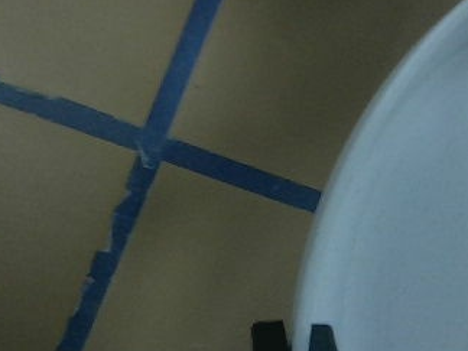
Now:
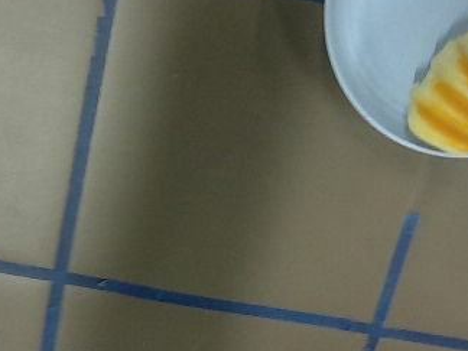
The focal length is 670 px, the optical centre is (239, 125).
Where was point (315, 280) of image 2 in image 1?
out of view
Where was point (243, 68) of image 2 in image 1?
hidden
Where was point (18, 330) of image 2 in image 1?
out of view
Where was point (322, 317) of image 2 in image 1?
out of view
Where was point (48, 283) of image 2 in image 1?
out of view
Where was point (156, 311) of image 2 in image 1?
out of view
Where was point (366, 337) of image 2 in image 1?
out of view
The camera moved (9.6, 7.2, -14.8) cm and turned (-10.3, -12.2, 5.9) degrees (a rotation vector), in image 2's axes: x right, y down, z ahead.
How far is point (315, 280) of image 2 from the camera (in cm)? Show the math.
Match in image 1: out of view, so can't triangulate
Depth by eye ≈ 50.1 cm
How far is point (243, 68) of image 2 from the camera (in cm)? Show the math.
Match in image 1: hidden, so can't triangulate
Depth by eye ≈ 44.9 cm
